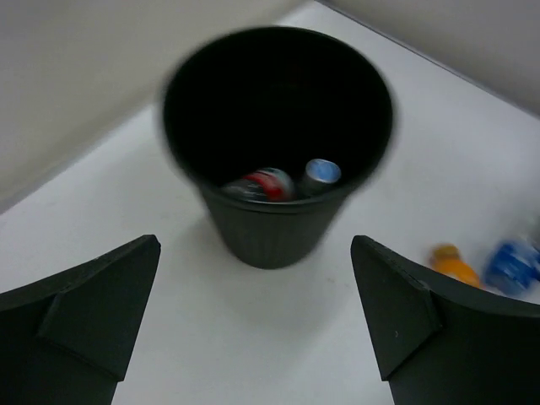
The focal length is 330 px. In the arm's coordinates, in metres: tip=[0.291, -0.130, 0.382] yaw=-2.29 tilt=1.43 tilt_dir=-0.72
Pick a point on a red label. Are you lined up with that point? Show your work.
Red label: pixel (262, 183)
Going straight down, the gripper lands at: (267, 352)
Offset right in the image ≈ -0.005 m
Offset up in the image ≈ 0.178 m
Image right, in the arm's axes = (cos(yaw), sin(yaw)) = (cos(-2.29), sin(-2.29)) = (-0.659, -0.752)
Image up, in the arm's axes = (-sin(yaw), cos(yaw)) = (0.752, -0.659)
Move = offset right · image right + offset up · image up = -0.005 · (-0.659, -0.752) + 0.178 · (0.752, -0.659) = (0.137, -0.114) m
Target = tip + move = (0.291, -0.130) + (0.137, -0.114) = (0.428, -0.244) m
Length of the move = √(0.137² + (-0.114)²) = 0.178 m
Lined up (within 0.02 m)? 0.178 ≥ 0.02, so no
